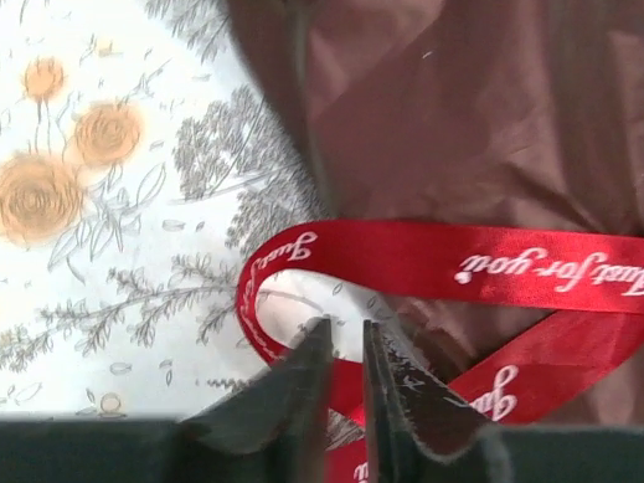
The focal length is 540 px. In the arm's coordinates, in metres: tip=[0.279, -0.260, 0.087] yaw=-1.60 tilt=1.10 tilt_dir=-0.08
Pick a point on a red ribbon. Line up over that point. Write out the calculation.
Red ribbon: pixel (614, 279)
Where the gripper would land: (332, 353)
Gap right in the picture ≈ 0.089 m
Gap up in the picture ≈ 0.021 m
Picture right, in the arm's axes = (cos(yaw), sin(yaw)) = (cos(-1.60), sin(-1.60)) = (-0.029, -1.000)
Picture up, in the arm's axes = (-sin(yaw), cos(yaw)) = (1.000, -0.029)
Move = gap right × picture right + gap up × picture up = 0.089 × (-0.029, -1.000) + 0.021 × (1.000, -0.029) = (0.018, -0.090) m
New position = tip + move = (0.279, -0.260) + (0.018, -0.090) = (0.297, -0.350) m
Length of the move = √(0.018² + (-0.090)²) = 0.092 m
Lined up before the move (within 0.02 m)? 0.092 ≥ 0.02, so no
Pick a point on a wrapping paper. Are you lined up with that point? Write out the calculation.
Wrapping paper: pixel (66, 175)
Where the gripper would land: (332, 353)
Gap right in the picture ≈ -0.115 m
Gap up in the picture ≈ 0.074 m
Picture right, in the arm's axes = (cos(yaw), sin(yaw)) = (cos(-1.60), sin(-1.60)) = (-0.029, -1.000)
Picture up, in the arm's axes = (-sin(yaw), cos(yaw)) = (1.000, -0.029)
Move = gap right × picture right + gap up × picture up = -0.115 × (-0.029, -1.000) + 0.074 × (1.000, -0.029) = (0.077, 0.113) m
New position = tip + move = (0.279, -0.260) + (0.077, 0.113) = (0.356, -0.147) m
Length of the move = √(0.077² + 0.113²) = 0.137 m
Lined up (within 0.02 m)? 0.137 ≥ 0.02, so no
